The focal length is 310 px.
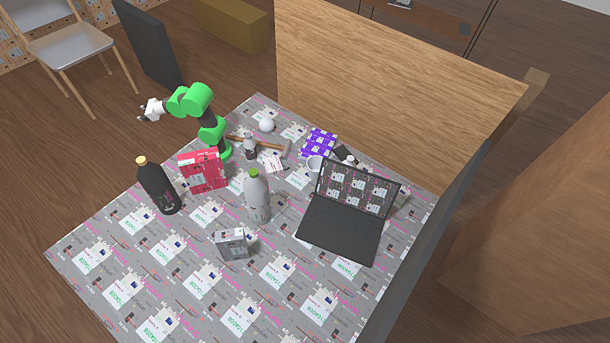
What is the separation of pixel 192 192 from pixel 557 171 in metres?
1.344

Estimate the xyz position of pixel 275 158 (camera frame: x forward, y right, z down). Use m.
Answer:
(1.373, -0.133, -0.056)

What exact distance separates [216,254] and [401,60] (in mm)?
1035

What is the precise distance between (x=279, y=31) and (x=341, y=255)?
1.108 metres

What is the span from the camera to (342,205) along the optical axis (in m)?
1.270

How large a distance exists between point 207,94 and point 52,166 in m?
1.660

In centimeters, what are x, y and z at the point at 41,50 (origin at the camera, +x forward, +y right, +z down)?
(206.2, -177.5, -81.3)

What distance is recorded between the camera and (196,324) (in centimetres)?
100.4

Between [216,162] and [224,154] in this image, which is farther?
[224,154]

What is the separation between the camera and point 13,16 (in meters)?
1.964

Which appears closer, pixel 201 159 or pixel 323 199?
pixel 201 159

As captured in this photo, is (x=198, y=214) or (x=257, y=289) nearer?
(x=257, y=289)

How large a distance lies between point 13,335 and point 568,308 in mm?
2525

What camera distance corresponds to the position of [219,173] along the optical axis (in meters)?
1.225

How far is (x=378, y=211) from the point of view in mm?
1222

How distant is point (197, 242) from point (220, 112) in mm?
1495

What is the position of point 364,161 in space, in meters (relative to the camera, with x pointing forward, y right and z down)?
(1.422, 0.276, -0.046)

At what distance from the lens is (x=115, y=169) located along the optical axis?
6.844 ft

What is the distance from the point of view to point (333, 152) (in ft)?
4.739

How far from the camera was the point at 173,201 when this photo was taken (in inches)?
46.36

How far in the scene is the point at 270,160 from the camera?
4.479 ft
